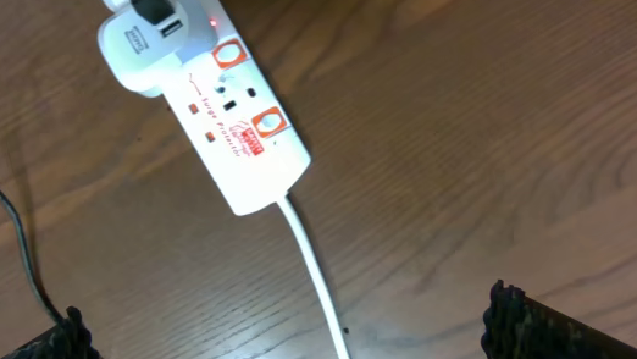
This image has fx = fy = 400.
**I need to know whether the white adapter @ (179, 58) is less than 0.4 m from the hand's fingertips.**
Yes.

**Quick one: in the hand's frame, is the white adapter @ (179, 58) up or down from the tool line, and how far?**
Up by 0.047 m.

